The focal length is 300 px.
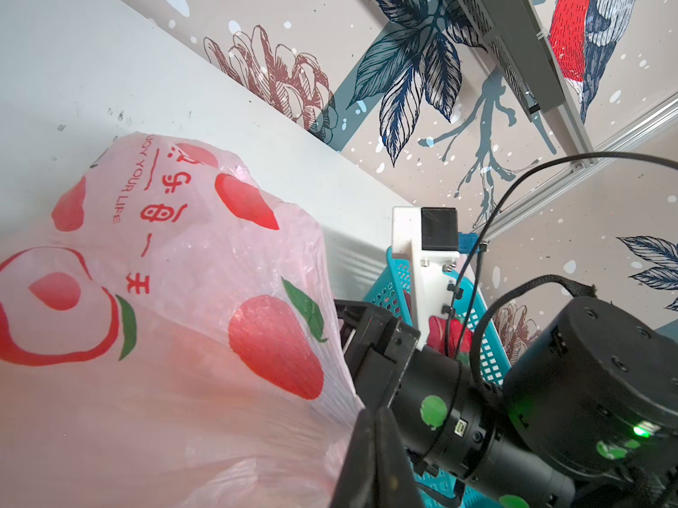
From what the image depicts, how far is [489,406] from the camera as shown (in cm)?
16.3

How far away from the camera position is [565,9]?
0.516m

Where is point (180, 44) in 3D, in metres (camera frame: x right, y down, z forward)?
(-0.243, -0.306, 0.499)

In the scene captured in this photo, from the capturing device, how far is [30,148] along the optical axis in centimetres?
29.1

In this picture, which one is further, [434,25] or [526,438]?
[434,25]

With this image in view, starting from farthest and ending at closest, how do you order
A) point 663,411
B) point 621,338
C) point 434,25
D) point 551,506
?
1. point 434,25
2. point 551,506
3. point 621,338
4. point 663,411

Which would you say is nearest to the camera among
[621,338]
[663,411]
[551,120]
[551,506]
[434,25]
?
[663,411]

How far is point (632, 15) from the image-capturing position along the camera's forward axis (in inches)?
20.65

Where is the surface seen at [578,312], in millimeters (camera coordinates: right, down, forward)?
(108, 25, 125)

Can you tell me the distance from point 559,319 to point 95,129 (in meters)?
0.430

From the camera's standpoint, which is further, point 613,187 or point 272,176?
point 613,187

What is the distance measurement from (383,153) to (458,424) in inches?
25.52

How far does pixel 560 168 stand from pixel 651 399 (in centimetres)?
91.7

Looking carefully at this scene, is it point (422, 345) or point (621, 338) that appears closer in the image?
point (621, 338)

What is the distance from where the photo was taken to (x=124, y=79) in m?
0.395

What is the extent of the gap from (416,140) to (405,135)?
0.109 ft

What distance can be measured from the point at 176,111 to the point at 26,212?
0.720 ft

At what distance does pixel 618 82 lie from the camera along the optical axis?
0.619 metres

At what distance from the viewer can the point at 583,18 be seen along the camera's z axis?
526 mm

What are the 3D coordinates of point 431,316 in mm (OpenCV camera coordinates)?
(68, 43, 216)

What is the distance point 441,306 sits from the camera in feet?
0.656

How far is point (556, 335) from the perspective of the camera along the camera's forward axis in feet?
0.410

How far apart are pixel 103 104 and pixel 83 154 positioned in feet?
0.253
